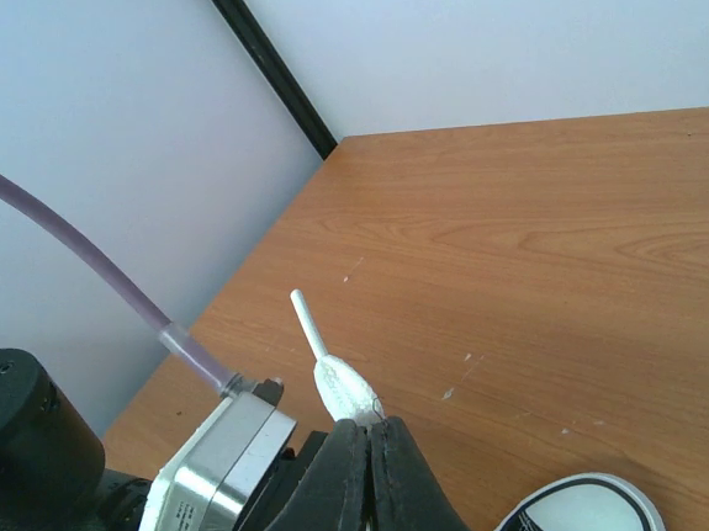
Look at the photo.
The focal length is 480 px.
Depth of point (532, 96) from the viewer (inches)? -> Around 23.4 in
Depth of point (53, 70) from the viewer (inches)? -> Around 23.3 in
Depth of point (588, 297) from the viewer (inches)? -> Around 16.2 in
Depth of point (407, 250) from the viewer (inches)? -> Around 22.5 in
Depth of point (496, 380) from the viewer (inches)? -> Around 15.9 in
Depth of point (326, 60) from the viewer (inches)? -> Around 29.2 in
